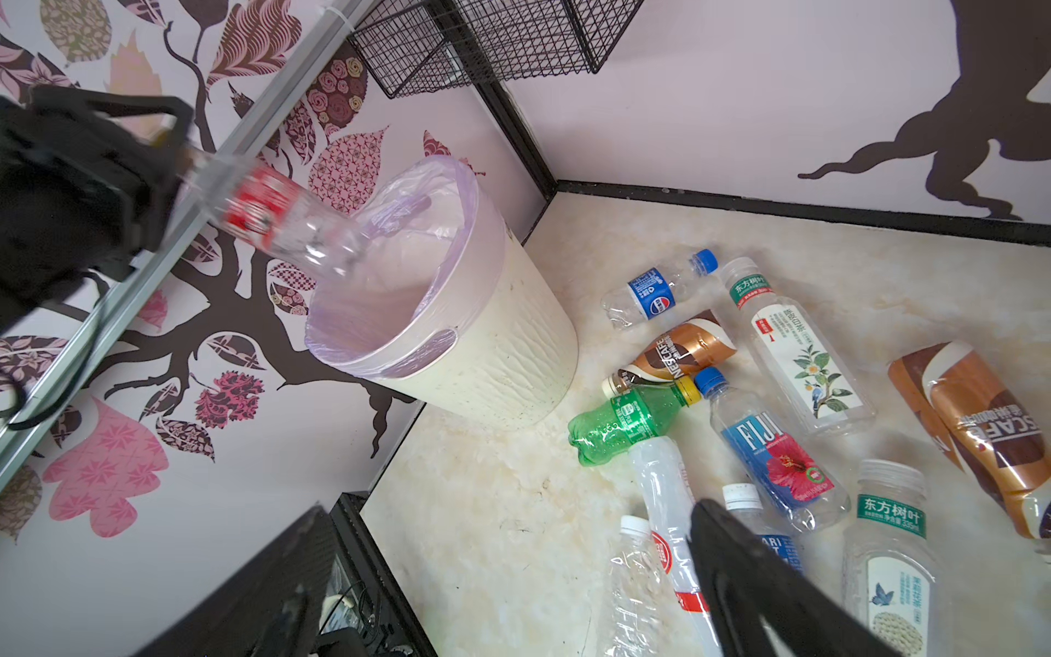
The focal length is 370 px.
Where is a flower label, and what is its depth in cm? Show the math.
Location: (783, 468)
Opposite edges: (754, 478), (797, 444)
Size in pixels = sqrt((797 - 754)^2 + (478 - 444)^2) = 55 px
Physical size ≈ 5.0 cm
Distance = focal length * physical size / size in pixels = 370 * 5.0 / 55 = 33.6 cm
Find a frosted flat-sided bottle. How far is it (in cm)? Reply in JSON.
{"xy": [797, 357], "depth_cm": 36.8}
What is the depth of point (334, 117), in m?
0.535
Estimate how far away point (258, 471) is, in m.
0.597
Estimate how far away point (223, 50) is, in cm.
43.8
